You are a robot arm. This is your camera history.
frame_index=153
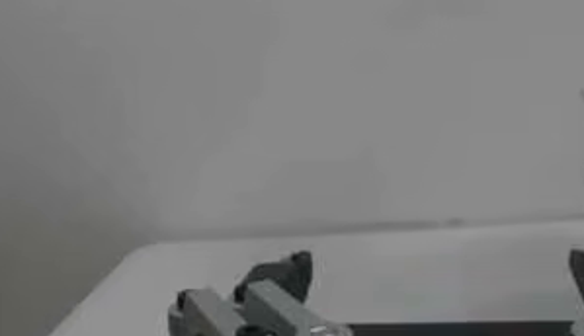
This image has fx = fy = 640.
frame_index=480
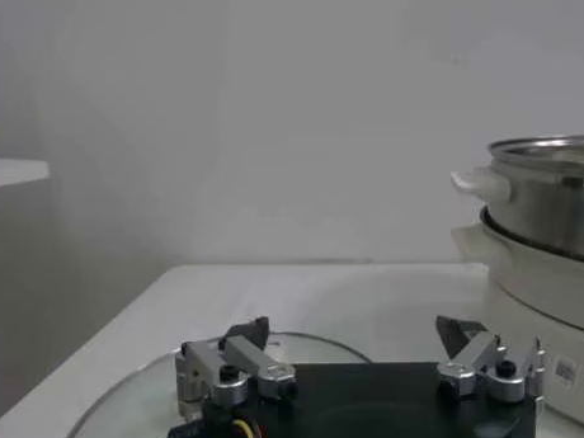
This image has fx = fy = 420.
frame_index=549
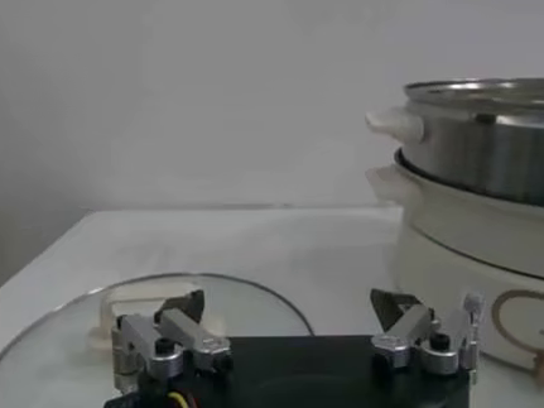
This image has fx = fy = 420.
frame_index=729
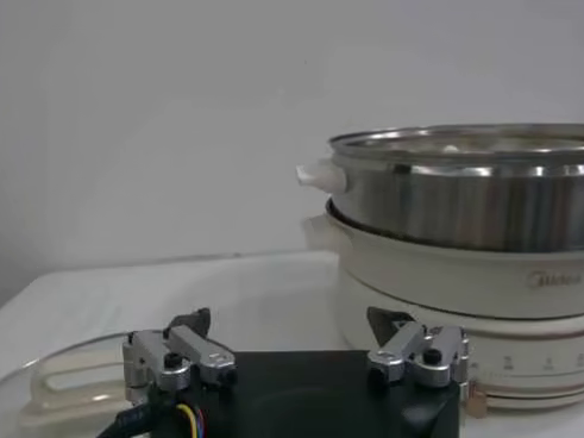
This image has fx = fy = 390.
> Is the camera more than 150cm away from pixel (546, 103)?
no
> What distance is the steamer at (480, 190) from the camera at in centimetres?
28.1cm, roughly.
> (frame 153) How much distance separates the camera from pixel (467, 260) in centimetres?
60.2cm from the camera.
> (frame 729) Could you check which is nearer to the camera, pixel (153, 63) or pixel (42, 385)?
The nearer one is pixel (42, 385).
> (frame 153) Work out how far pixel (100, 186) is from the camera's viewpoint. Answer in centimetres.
About 75.2cm.
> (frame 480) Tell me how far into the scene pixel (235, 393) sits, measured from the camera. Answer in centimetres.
I'd estimate 15.1cm.
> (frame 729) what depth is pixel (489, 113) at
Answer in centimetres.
Depth: 70.4cm.
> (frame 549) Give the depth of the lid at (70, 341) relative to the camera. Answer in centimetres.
The camera is 38.7cm from the lid at (70, 341).
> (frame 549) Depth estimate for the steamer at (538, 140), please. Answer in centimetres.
It's about 28.1cm away.
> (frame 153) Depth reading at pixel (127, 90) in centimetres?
About 71.1cm from the camera.
